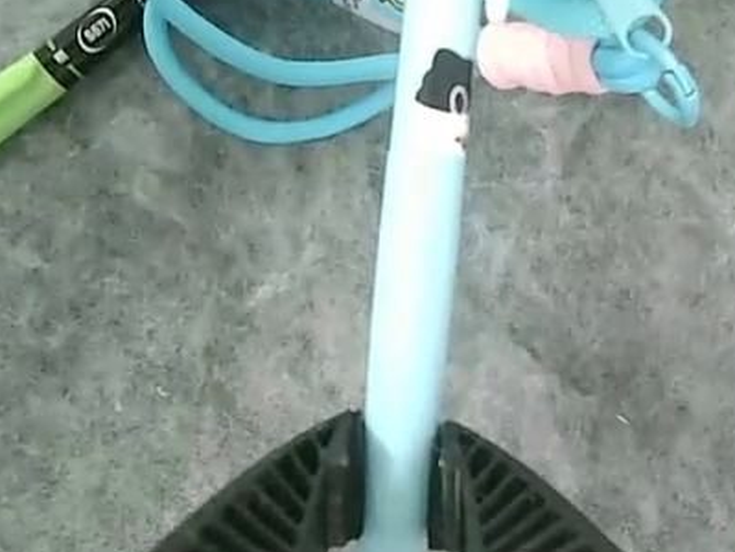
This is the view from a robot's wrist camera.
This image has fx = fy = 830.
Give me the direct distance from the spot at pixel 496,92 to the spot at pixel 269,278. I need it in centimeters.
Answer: 8 centimetres
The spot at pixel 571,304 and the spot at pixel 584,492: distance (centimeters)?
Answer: 5 centimetres
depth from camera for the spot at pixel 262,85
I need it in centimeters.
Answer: 22 centimetres
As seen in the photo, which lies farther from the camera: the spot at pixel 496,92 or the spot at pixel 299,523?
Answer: the spot at pixel 496,92
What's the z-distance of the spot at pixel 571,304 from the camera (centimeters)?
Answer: 22 centimetres
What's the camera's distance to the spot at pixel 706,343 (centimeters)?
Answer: 22 centimetres
